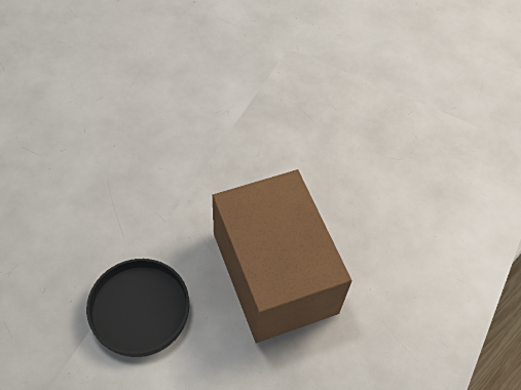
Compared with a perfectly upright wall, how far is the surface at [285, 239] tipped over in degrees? Approx. 90 degrees.
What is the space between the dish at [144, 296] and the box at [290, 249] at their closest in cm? Approx. 4.5 centimeters.
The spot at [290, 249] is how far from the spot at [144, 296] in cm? Approx. 15.8 centimeters.
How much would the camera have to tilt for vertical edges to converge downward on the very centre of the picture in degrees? Approx. 32 degrees.
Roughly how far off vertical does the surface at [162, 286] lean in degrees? Approx. 90 degrees.
